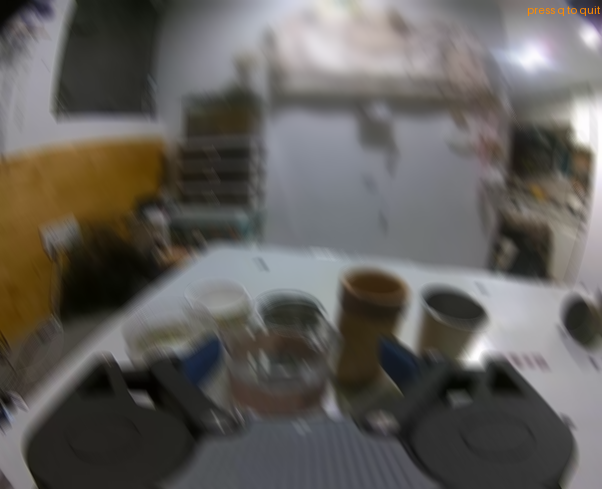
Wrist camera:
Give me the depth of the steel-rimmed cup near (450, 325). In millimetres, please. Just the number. 240
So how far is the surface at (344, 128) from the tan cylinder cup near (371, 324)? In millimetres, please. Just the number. 1015
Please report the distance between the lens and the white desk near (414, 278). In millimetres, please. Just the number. 553
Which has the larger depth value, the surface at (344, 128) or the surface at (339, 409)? surface at (344, 128)
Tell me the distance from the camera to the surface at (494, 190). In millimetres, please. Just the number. 987
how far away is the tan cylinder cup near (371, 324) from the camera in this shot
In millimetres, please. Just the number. 253
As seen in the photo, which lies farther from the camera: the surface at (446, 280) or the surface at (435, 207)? surface at (435, 207)
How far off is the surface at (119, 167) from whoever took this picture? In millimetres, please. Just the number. 910
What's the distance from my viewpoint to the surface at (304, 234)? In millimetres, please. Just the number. 1245
